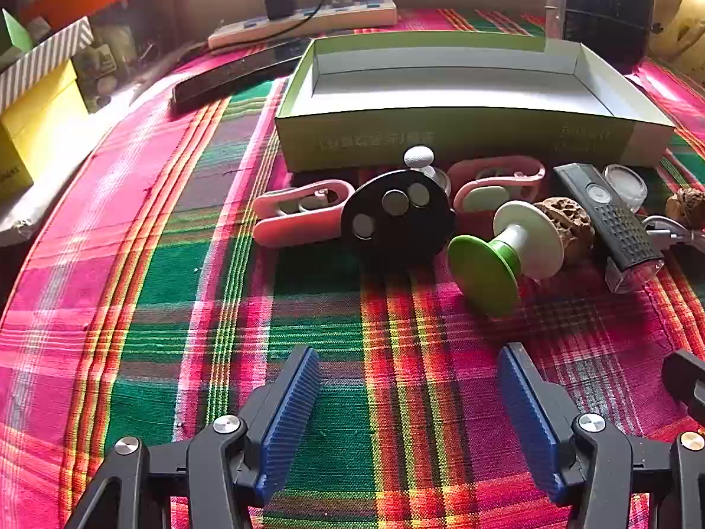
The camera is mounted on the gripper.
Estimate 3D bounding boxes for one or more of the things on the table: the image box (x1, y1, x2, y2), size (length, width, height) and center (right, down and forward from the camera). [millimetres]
green and white knob: [448, 201, 564, 317]; [36, 30, 33]; [55, 1, 125] mm

